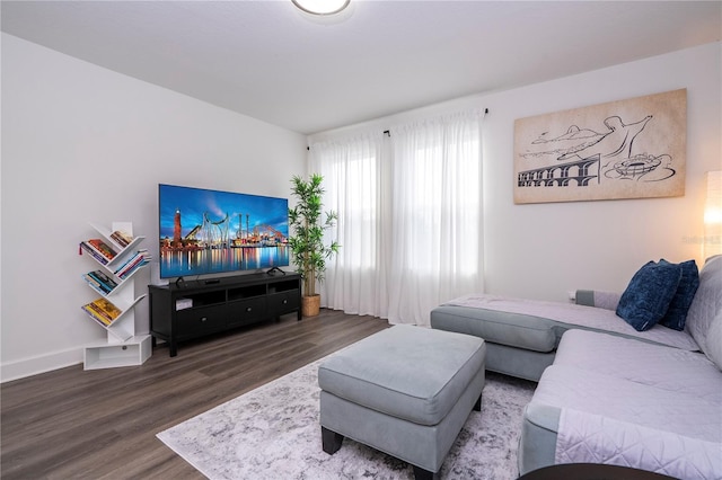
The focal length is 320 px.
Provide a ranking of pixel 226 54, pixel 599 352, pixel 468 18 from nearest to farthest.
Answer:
pixel 599 352
pixel 468 18
pixel 226 54

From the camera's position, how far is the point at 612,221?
113 inches

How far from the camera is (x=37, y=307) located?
2531 mm

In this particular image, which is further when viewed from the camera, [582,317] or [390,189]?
[390,189]

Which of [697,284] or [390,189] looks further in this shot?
[390,189]

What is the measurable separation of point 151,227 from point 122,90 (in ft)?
4.28

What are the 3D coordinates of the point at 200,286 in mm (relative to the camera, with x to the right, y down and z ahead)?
(-1532, 446, 3018)

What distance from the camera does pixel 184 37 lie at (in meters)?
2.43

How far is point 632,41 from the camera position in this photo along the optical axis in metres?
2.48

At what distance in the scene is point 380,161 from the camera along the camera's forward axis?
13.6ft

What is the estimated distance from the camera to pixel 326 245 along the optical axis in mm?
4664

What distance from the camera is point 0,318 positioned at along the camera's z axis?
2.36 metres

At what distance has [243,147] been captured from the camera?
4051 millimetres

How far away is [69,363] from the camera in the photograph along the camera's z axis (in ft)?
8.75

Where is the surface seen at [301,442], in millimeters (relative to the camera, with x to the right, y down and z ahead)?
(-306, 1045, 1633)

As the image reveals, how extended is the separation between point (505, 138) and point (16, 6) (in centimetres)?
406

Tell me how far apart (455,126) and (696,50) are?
196 centimetres

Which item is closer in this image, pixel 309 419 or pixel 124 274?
pixel 309 419

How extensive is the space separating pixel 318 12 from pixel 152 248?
2703 mm

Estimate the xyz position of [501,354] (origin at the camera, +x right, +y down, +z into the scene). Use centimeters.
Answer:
(98, 80, 221)

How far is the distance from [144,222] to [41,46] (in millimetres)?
1563

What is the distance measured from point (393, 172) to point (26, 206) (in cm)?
346

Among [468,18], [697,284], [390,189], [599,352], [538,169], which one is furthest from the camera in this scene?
[390,189]
